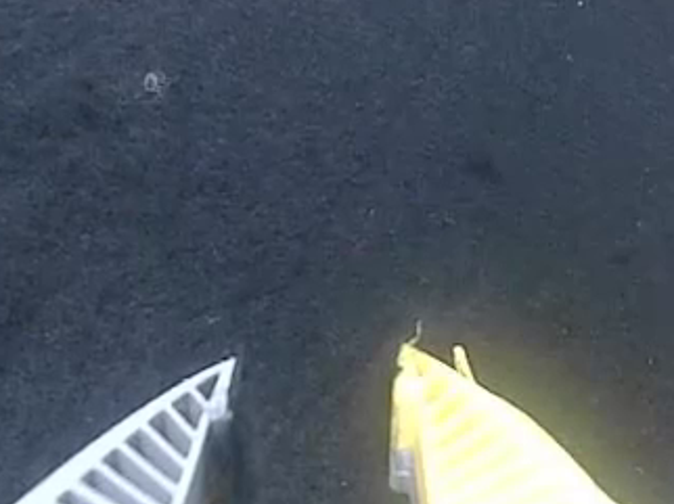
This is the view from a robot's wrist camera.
From the camera's viewpoint, the closer of the spot at [442, 93] and the spot at [296, 344] is the spot at [296, 344].
The spot at [65, 402] and the spot at [296, 344] are 59 mm apart.
Between the spot at [626, 496] and the spot at [164, 24], the one lying at greater depth is the spot at [164, 24].
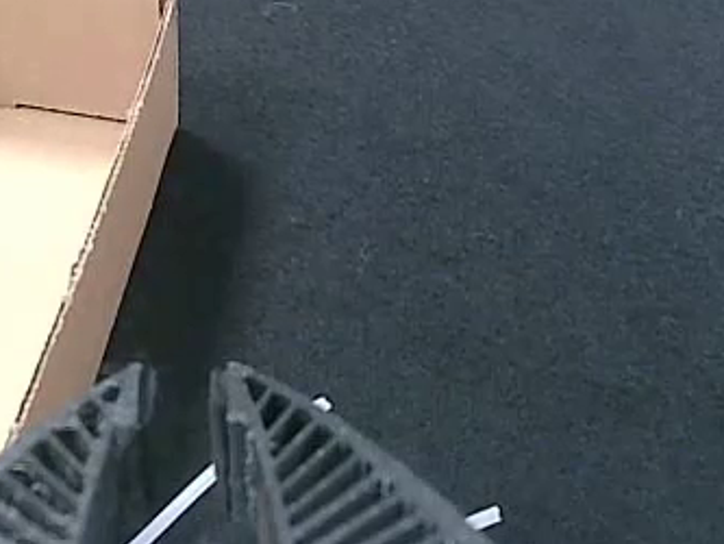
The spot at [722, 397] and the spot at [653, 436] are 28 mm apart.
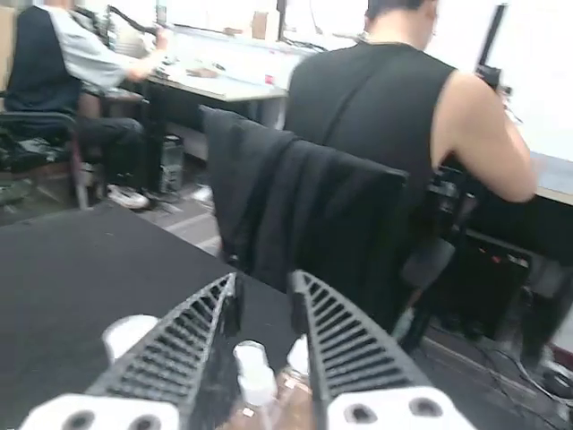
The spot at [126, 199] and the spot at [218, 18] are 1243 mm apart.
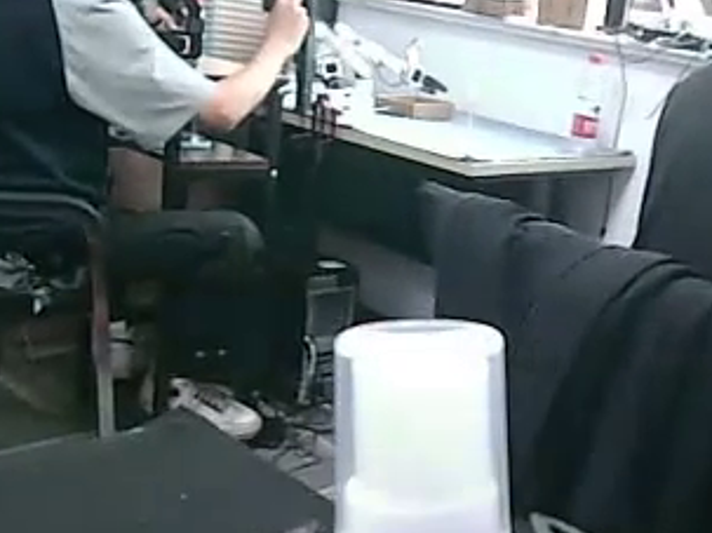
The spot at [513, 266] and the spot at [454, 257] are 48 mm apart.
